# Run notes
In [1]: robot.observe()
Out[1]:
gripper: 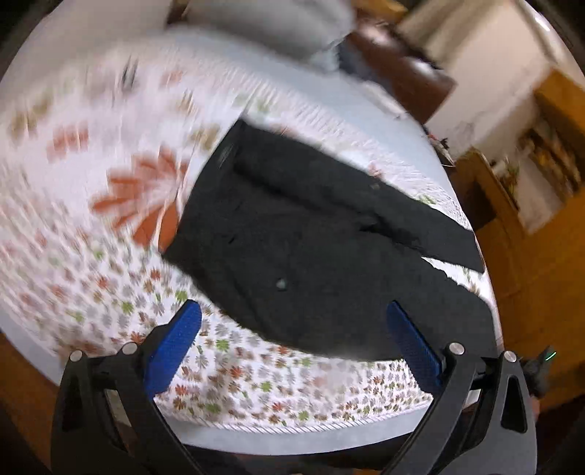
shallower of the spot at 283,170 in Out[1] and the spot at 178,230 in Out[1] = spot at 178,230 in Out[1]
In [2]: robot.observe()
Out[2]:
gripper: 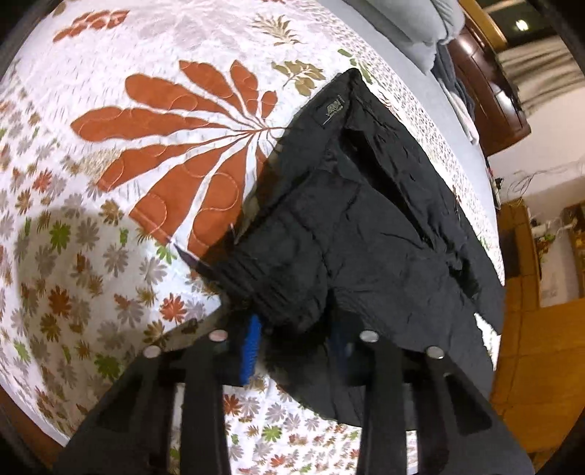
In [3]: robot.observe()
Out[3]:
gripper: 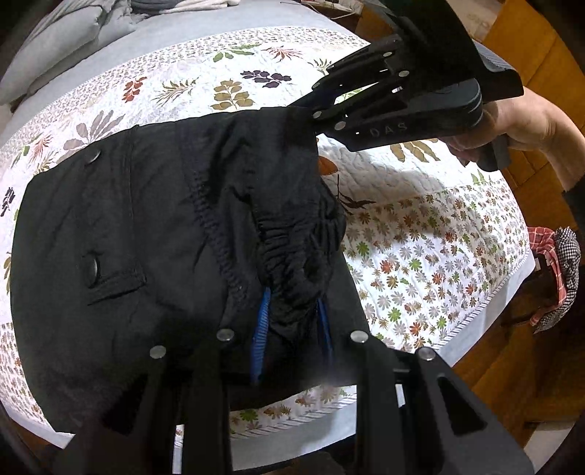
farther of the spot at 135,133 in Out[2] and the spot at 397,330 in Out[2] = spot at 397,330 in Out[2]
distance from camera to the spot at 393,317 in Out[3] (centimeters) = 18.0
